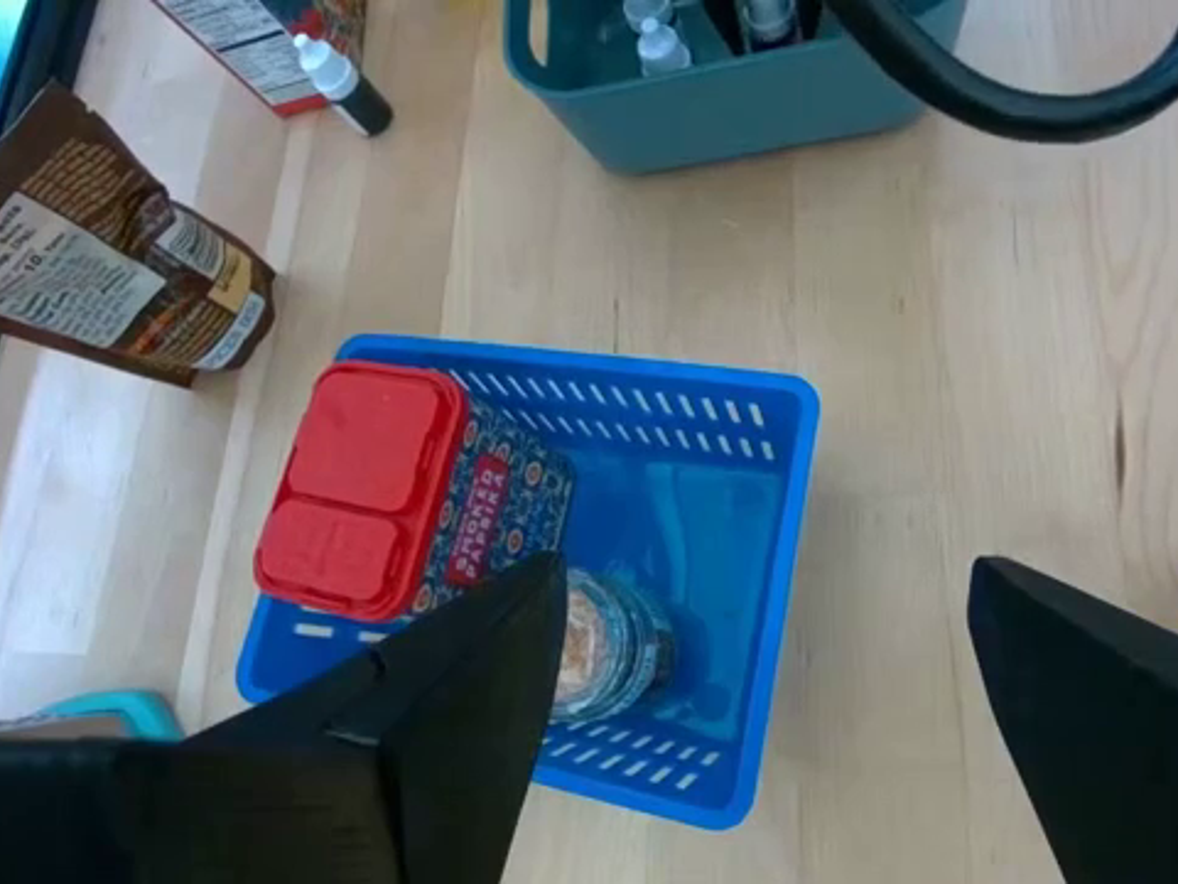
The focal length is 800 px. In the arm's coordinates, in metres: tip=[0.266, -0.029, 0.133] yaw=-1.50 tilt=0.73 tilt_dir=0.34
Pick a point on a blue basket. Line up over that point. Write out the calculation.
Blue basket: at (688, 438)
Spot straight below the gripper: (836, 669)
Gap right in the picture ≈ -0.040 m
Gap up in the picture ≈ 0.070 m
Picture right, in the arm's axes = (cos(yaw), sin(yaw)) = (cos(-1.50), sin(-1.50)) = (0.071, -0.997)
Picture up, in the arm's axes = (-sin(yaw), cos(yaw)) = (0.997, 0.071)
Move = gap right × picture right + gap up × picture up = -0.040 × (0.071, -0.997) + 0.070 × (0.997, 0.071) = (0.067, 0.045) m
Target = tip + move = (0.266, -0.029) + (0.067, 0.045) = (0.333, 0.016) m
Length of the move = √(0.067² + 0.045²) = 0.081 m
Lined up before the move (within 0.02 m)? 0.081 ≥ 0.02, so no
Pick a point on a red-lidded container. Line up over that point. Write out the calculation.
Red-lidded container: at (425, 489)
Spot straight below the gripper: (836, 669)
Gap right in the picture ≈ -0.094 m
Gap up in the picture ≈ 0.040 m
Picture right, in the arm's axes = (cos(yaw), sin(yaw)) = (cos(-1.50), sin(-1.50)) = (0.071, -0.997)
Picture up, in the arm's axes = (-sin(yaw), cos(yaw)) = (0.997, 0.071)
Move = gap right × picture right + gap up × picture up = -0.094 × (0.071, -0.997) + 0.040 × (0.997, 0.071) = (0.033, 0.097) m
Target = tip + move = (0.266, -0.029) + (0.033, 0.097) = (0.299, 0.068) m
Length of the move = √(0.033² + 0.097²) = 0.102 m
Lined up before the move (within 0.02 m)? 0.102 ≥ 0.02, so no
